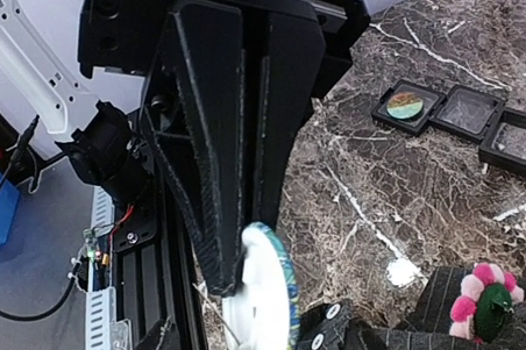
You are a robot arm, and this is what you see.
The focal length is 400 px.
If you push the pink brooch sideways from its right side, as seen from the camera, does it move toward the gripper or away from the gripper? toward the gripper
Sliding the camera sideways to get the pink brooch out of the shot quickest, which way should it move, left or right? left
Suppose a sound pulse were emitted from the camera. Which would it hit sooner, the white disc or the pink brooch? the white disc
If the camera's view of one object were obstructed by the other after lining them up, which would be doing the obstructing, the pink brooch or the white disc? the white disc
